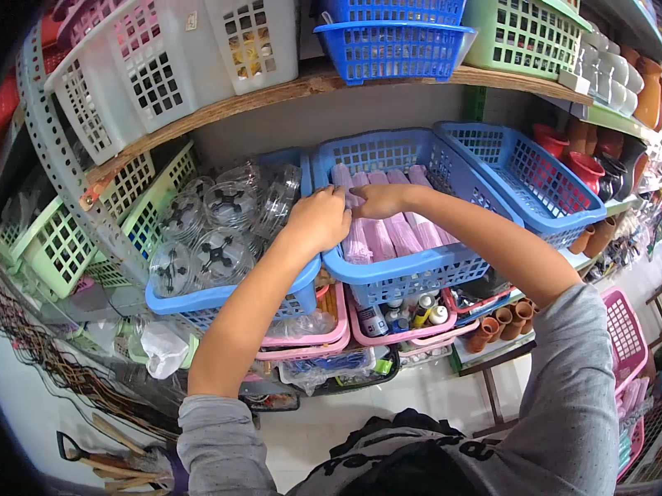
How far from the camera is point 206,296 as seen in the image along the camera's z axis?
31.3 centimetres

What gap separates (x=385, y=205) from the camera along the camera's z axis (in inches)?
12.53

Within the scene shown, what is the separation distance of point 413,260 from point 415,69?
218 millimetres

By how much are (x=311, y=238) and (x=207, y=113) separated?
18.4 cm

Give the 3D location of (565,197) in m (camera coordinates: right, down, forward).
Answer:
(0.584, -0.127, 0.420)

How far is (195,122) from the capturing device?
0.224 meters

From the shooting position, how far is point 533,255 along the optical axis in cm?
19.1

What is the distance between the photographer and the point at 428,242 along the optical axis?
0.436 metres

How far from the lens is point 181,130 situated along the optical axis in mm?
228

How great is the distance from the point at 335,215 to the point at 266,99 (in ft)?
0.540

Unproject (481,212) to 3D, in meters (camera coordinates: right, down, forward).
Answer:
(0.160, -0.038, 0.236)

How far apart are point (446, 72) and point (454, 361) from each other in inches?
53.62

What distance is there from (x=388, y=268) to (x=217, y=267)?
0.233m

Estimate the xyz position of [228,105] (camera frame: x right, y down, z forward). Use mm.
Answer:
(-111, -147, 220)

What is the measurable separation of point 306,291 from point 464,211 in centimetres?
26.3

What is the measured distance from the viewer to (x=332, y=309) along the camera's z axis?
2.253ft

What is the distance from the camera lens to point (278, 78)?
206 mm

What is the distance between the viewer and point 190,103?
0.206m
